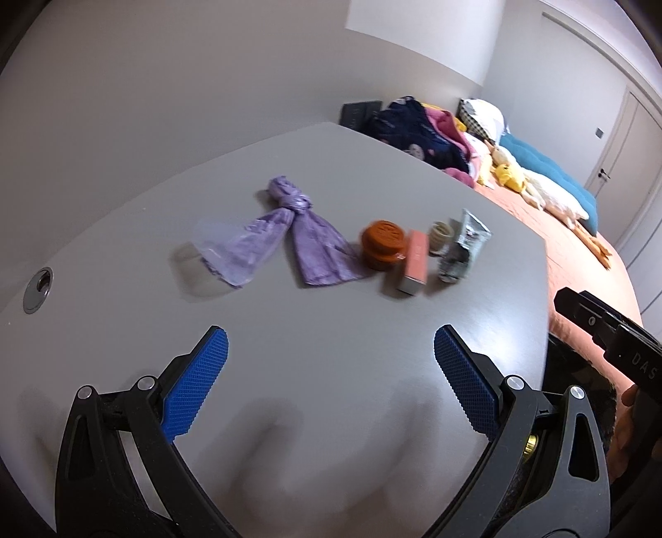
Prompt: How much farther away does the spot at pixel (247, 139) sit than the spot at pixel (352, 328)? Use centimeters. Reply in plain English.
Response: From the viewpoint, the spot at pixel (247, 139) is farther than the spot at pixel (352, 328) by approximately 17.1 cm.

Prompt: Compare the spot at pixel (450, 64) with the spot at pixel (197, 234): which one is closer to the camera? Reply in plain English.
Response: Weighing the spot at pixel (450, 64) against the spot at pixel (197, 234) for camera distance, the nearer is the spot at pixel (197, 234).

Prompt: Depth estimate for the spot at pixel (475, 327), please. Use centimeters. Reply in plain English.
Response: In camera coordinates, the spot at pixel (475, 327) has a depth of 20.7 cm.

Prompt: distance camera the spot at pixel (193, 84)
Use centimeters. Reply in plain English.
Response: The distance from the camera to the spot at pixel (193, 84) is 22.5 cm.

